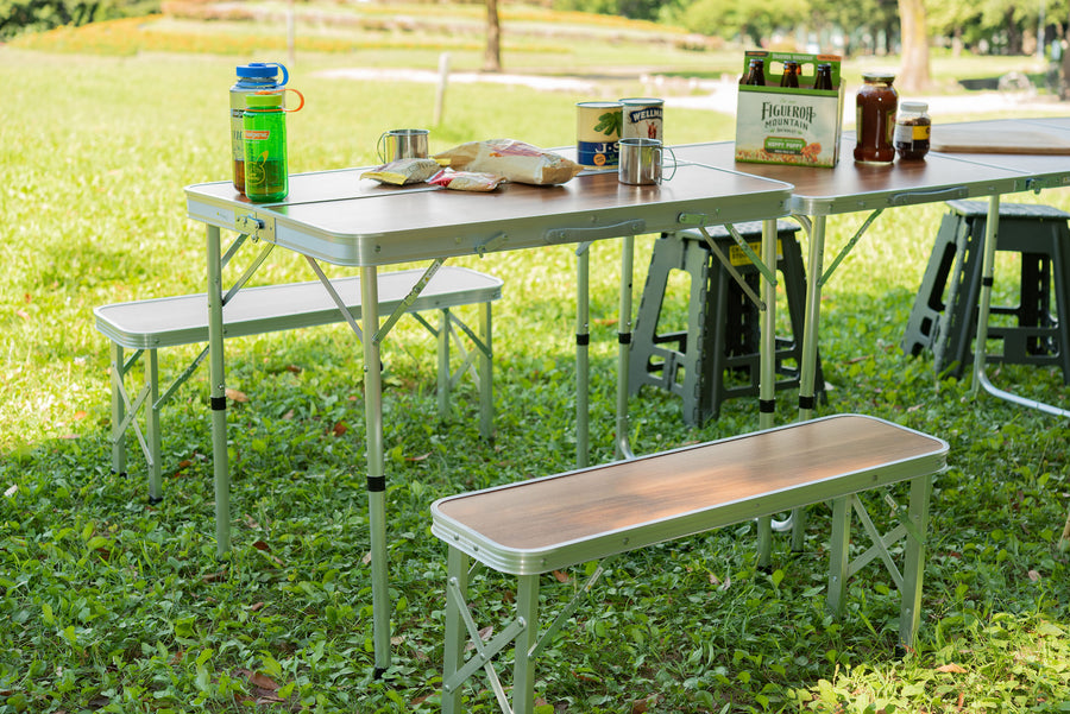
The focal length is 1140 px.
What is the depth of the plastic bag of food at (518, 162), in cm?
284.4
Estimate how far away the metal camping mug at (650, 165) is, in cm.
285.0
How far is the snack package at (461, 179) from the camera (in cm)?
275.2
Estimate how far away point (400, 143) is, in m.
2.979
